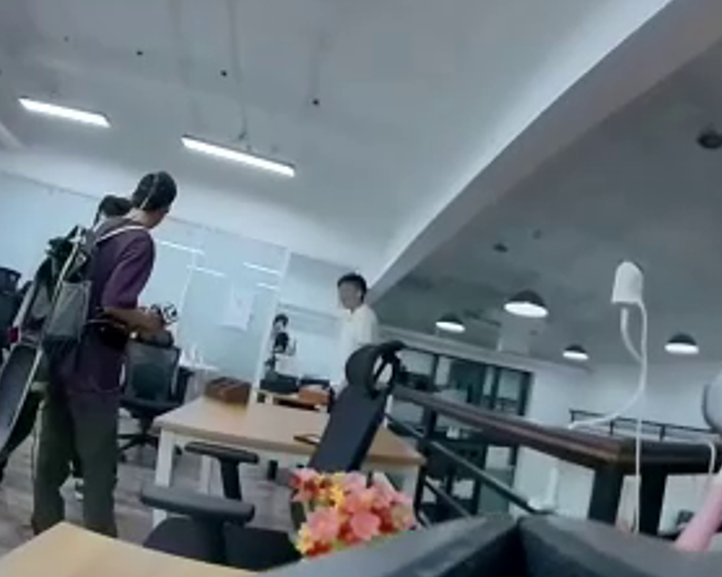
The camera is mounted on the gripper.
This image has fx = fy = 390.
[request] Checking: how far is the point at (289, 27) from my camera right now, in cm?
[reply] Around 314.5 cm
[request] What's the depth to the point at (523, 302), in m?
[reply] Around 4.045 m
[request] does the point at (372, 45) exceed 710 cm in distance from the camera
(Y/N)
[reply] N
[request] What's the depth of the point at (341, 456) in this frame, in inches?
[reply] Around 39.4 in
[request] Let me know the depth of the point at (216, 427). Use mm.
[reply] Around 1427 mm
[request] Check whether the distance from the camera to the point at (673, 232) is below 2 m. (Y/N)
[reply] N
